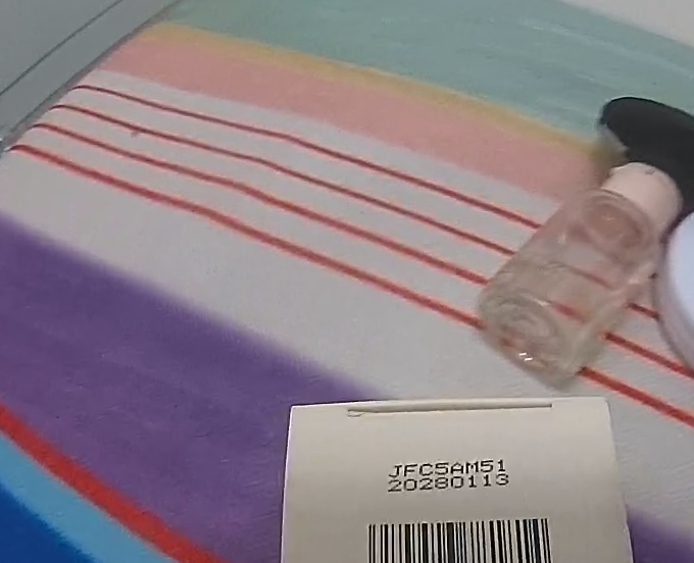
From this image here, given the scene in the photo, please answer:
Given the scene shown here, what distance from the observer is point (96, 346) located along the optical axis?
16.4 centimetres

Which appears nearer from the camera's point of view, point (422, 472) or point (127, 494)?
point (422, 472)

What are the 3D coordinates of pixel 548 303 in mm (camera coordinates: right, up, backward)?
(43, -4, -130)

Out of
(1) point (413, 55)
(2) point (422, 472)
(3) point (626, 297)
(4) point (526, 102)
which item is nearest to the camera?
(2) point (422, 472)

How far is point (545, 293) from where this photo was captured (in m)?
0.131

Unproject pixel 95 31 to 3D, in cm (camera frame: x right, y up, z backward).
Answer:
(-51.0, 51.4, -111.6)

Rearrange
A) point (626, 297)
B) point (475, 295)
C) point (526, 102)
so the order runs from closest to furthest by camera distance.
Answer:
point (626, 297) → point (475, 295) → point (526, 102)

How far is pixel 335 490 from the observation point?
87 millimetres

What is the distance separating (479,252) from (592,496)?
91mm

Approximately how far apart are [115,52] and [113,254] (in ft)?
0.404

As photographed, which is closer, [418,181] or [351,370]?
[351,370]

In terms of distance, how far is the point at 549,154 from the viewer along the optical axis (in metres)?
0.183

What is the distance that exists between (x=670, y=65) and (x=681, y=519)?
17.4cm

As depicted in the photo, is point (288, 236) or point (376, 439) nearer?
point (376, 439)

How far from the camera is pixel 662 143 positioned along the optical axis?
15.9 centimetres

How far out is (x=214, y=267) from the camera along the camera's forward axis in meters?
0.173

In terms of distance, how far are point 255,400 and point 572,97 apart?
14.3cm

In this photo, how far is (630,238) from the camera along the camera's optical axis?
0.448 ft

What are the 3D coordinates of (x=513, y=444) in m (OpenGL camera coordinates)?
(0.024, -0.024, -0.088)

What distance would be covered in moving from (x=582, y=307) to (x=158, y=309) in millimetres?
109

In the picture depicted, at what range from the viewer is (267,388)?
14.9cm

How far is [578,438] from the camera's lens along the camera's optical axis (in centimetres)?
8.7

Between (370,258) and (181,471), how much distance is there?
0.073 metres
